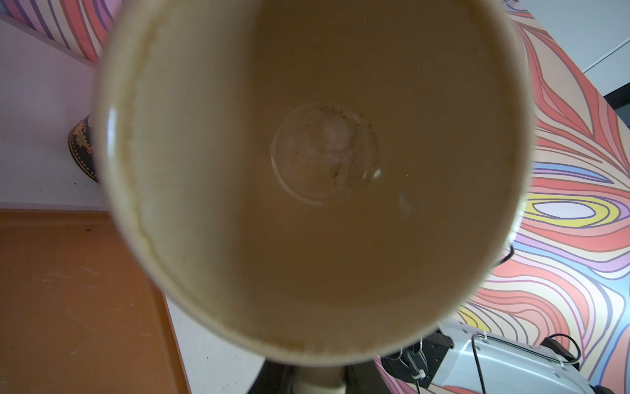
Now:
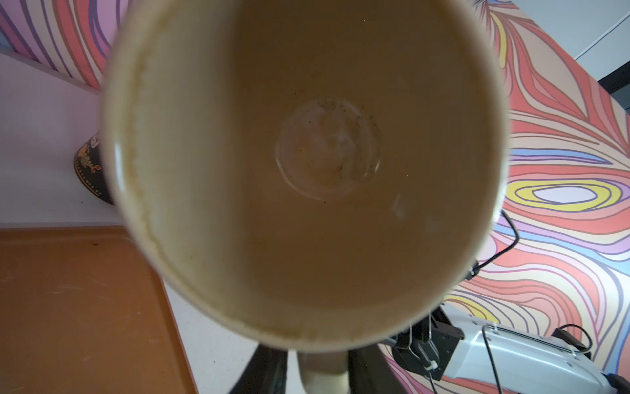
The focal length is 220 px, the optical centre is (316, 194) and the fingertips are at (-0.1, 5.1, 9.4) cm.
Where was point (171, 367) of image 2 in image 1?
[163, 364]
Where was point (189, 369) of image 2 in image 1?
[182, 366]
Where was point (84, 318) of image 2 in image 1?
[74, 309]
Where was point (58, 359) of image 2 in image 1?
[45, 352]
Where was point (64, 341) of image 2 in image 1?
[51, 333]
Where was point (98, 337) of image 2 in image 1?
[88, 329]
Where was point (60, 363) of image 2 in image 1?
[47, 357]
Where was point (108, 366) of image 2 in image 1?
[98, 361]
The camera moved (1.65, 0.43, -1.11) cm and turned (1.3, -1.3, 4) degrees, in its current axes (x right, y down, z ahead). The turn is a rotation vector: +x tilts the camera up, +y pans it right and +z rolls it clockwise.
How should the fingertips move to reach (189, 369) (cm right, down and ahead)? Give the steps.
Match in image 1: (182, 366)
Lens distortion: small
Without the rotation = (182, 366) rotated by (-1.3, 1.3, -4) degrees = (199, 381)
Shift in y = 381 - 369 = 12 px
Pixels from centre = 381 - 194 = 187 px
Depth = (focal length * move down - pixels from centre * move ahead) / shift = (220 * 0.43 - 187 * (-1.11)) / 12 = (94.6 - (-207.57)) / 12 = 302.17 / 12 = 25.2 cm
Right of the camera: about -14.6 cm
Down from the camera: about 18.8 cm
From the fingertips = (right, down, depth) - fingertips = (-14.6, 18.8, 25.2) - (-0.1, 5.1, 9.4) = (-14.5, 13.7, 15.8) cm
If I closed now, would that point be between the fingertips? no
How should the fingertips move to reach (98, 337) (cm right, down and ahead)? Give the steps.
Match in image 1: (88, 329)
Lens distortion: small, but non-square pixels can throw off triangulation
Estimated depth: about 21.2 cm
Right of the camera: about -21.1 cm
Down from the camera: about 12.9 cm
From the fingertips = (right, down, depth) - fingertips = (-21.1, 12.9, 21.2) - (-0.1, 5.1, 9.4) = (-21.0, 7.8, 11.8) cm
If I closed now, would that point be between the fingertips? no
